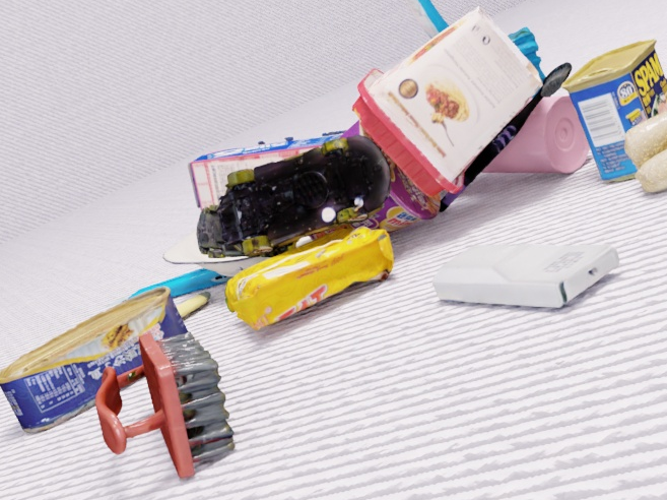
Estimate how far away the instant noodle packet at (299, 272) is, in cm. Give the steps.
Edge pixels: (228, 308), (390, 242)
Actual size across the line of sight: about 13.5 cm
Apparent size = sqrt((390 - 228)^2 + (308 - 242)^2) = 175 px
Focal length: about 930 px
Distance from the camera = focal length * actual size / apparent size = 930 * 13.5 / 175 = 71.7 cm
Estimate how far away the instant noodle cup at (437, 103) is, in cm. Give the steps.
Edge pixels: (507, 35), (388, 157)
Actual size across the line of sight: about 13.7 cm
Apparent size = sqrt((507 - 388)^2 + (157 - 35)^2) = 170 px
Distance from the camera = focal length * actual size / apparent size = 930 * 13.7 / 170 = 74.9 cm
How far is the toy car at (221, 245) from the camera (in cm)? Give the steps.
Edge pixels: (200, 212), (284, 251)
Actual size across the line of sight: about 8.1 cm
Apparent size = sqrt((284 - 200)^2 + (251 - 212)^2) = 93 px
Distance from the camera = focal length * actual size / apparent size = 930 * 8.1 / 93 = 81.0 cm
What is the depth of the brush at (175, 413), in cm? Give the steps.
Edge pixels: (185, 332), (184, 478)
Actual size across the line of sight: about 8.7 cm
Apparent size = sqrt((185 - 184)^2 + (478 - 332)^2) = 146 px
Distance from the camera = focal length * actual size / apparent size = 930 * 8.7 / 146 = 55.4 cm
